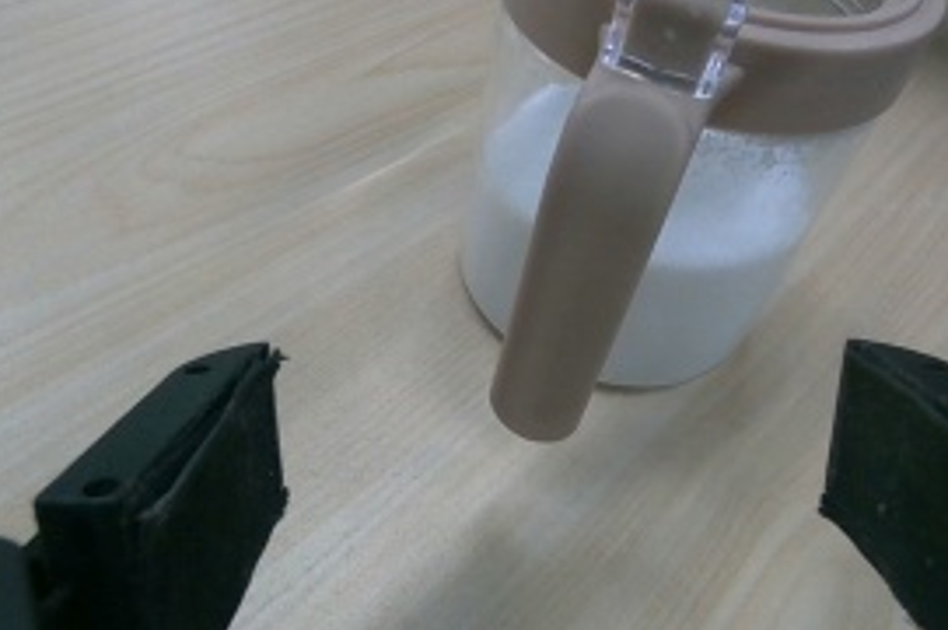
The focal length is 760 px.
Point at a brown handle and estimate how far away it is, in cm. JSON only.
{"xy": [627, 141], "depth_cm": 10.0}
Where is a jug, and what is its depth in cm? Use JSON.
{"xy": [715, 29], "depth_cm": 9.7}
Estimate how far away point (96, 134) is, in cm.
21.3
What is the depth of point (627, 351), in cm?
17.1
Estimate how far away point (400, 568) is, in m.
0.146
